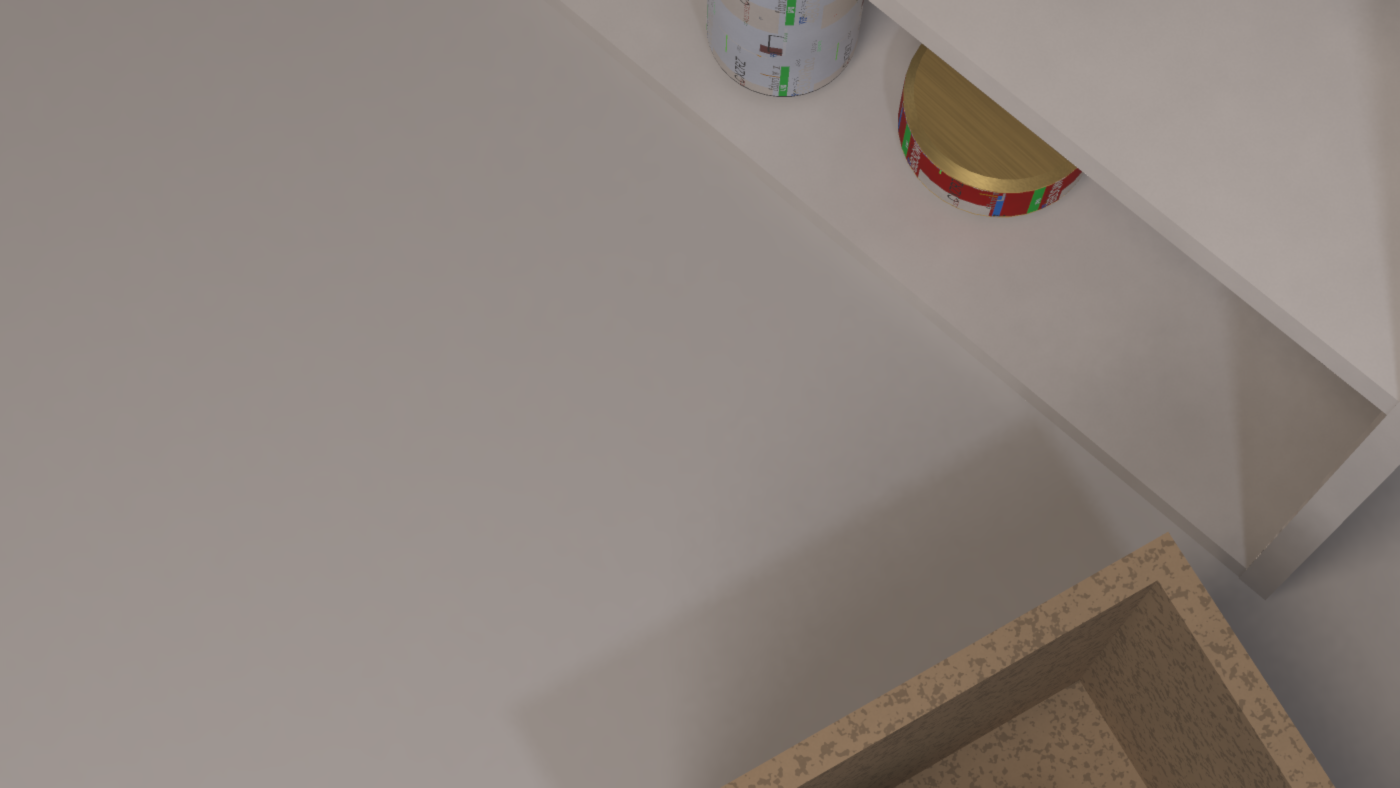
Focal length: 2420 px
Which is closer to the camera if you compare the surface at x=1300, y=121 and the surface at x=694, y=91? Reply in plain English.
That would be the surface at x=1300, y=121.
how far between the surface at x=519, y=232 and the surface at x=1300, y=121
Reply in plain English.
Approximately 36.3 centimetres.
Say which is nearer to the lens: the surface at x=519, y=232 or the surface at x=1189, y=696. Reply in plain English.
The surface at x=1189, y=696, it seems.
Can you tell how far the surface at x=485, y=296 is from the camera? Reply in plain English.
I'd say 102.9 centimetres.
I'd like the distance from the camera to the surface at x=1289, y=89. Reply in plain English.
About 80.8 centimetres from the camera.
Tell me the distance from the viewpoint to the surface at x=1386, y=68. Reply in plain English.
81.0 centimetres.
